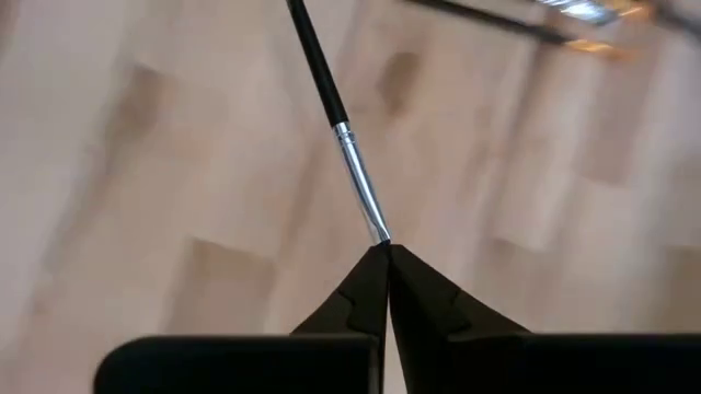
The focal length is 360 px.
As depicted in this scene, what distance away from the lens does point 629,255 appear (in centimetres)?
21.0

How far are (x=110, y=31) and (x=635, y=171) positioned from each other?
0.282 metres

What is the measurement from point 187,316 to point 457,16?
19.4cm

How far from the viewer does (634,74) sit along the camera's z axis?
0.207 meters

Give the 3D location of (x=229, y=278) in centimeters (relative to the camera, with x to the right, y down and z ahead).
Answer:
(-5.7, 3.6, 15.8)

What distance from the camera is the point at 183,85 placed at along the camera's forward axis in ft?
0.497

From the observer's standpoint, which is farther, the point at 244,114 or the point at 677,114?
the point at 677,114

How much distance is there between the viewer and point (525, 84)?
0.625 ft

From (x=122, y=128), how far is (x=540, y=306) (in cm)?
22.6

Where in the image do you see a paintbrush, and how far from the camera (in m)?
(334,109), 0.112 m

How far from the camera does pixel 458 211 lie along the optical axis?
18.4cm

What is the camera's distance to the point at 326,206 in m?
0.167

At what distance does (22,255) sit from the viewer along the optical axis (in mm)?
139

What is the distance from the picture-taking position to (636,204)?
0.211 metres

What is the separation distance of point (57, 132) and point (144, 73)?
0.041 m

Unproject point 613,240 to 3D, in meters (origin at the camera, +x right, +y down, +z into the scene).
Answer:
(0.152, 0.025, 0.207)

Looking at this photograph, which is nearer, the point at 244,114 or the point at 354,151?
the point at 354,151
